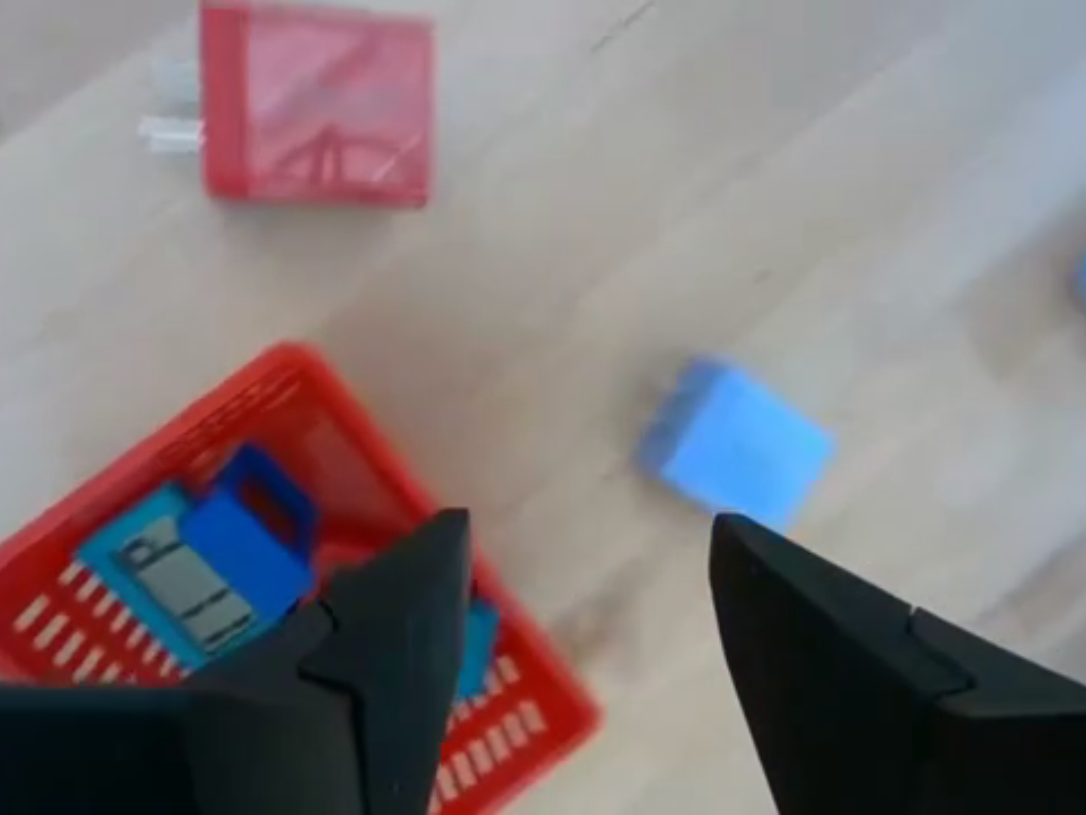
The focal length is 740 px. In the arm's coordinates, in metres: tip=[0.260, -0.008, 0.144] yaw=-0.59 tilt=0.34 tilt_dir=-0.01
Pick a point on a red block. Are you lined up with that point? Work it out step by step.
Red block: pixel (315, 100)
Where the gripper would land: (426, 401)
Offset right in the image ≈ -0.035 m
Offset up in the image ≈ 0.084 m
Image right, in the arm's axes = (cos(yaw), sin(yaw)) = (cos(-0.59), sin(-0.59)) = (0.831, -0.556)
Image up, in the arm's axes = (-sin(yaw), cos(yaw)) = (0.556, 0.831)
Move = offset right × image right + offset up × image up = -0.035 × (0.831, -0.556) + 0.084 × (0.556, 0.831) = (0.018, 0.089) m
Target = tip + move = (0.260, -0.008) + (0.018, 0.089) = (0.278, 0.081) m
Length of the move = √(0.018² + 0.089²) = 0.091 m
Lined up (within 0.02 m)? 0.091 ≥ 0.02, so no
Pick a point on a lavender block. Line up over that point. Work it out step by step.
Lavender block: pixel (736, 440)
Where the gripper would land: (426, 401)
Offset right in the image ≈ 0.103 m
Offset up in the image ≈ -0.014 m
Image right, in the arm's axes = (cos(yaw), sin(yaw)) = (cos(-0.59), sin(-0.59)) = (0.831, -0.556)
Image up, in the arm's axes = (-sin(yaw), cos(yaw)) = (0.556, 0.831)
Move = offset right × image right + offset up × image up = 0.103 × (0.831, -0.556) + (-0.014) × (0.556, 0.831) = (0.078, -0.069) m
Target = tip + move = (0.260, -0.008) + (0.078, -0.069) = (0.338, -0.077) m
Length of the move = √(0.078² + (-0.069)²) = 0.104 m
Lined up before the move (within 0.02 m)? 0.104 ≥ 0.02, so no
